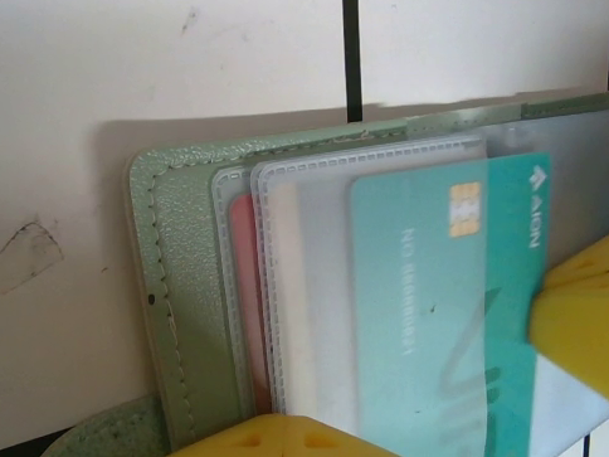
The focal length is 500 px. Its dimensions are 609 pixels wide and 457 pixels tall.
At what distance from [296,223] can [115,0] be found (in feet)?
0.145

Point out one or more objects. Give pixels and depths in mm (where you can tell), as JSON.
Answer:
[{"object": "clear sleeves", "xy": [303, 270]}, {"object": "red card", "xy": [242, 295], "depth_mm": 86}]

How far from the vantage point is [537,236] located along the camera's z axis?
123 millimetres

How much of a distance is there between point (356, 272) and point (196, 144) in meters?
0.038

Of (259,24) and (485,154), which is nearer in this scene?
(259,24)

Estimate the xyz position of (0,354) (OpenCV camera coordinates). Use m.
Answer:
(-0.044, 0.018, 0.069)

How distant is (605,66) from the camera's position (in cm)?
15.2

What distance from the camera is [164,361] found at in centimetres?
7.9

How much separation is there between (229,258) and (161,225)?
1.3 cm

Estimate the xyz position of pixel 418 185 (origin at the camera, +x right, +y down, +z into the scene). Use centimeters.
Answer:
(2.2, -0.8, 9.8)

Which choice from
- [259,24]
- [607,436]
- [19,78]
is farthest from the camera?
[607,436]

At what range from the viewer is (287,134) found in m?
0.090

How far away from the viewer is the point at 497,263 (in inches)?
4.45

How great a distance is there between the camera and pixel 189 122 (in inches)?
3.23

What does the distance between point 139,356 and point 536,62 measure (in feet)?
0.395

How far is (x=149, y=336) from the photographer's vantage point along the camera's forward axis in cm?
7.9

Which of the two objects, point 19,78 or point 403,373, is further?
point 403,373

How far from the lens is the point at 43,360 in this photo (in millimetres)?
72
